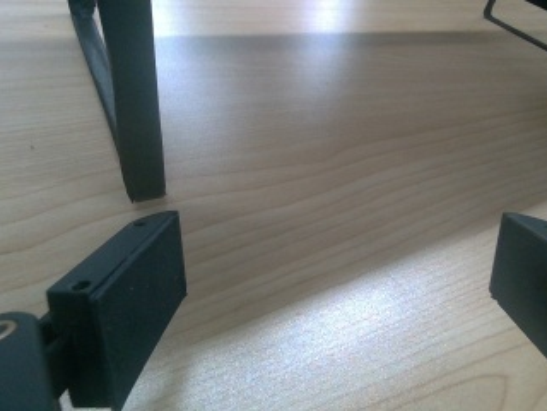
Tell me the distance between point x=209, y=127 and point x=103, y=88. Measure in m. 0.062
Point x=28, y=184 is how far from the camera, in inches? 6.2
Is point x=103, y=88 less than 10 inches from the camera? Yes
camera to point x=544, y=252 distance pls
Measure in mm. 75
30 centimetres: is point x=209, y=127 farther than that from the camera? No
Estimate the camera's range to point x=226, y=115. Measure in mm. 211
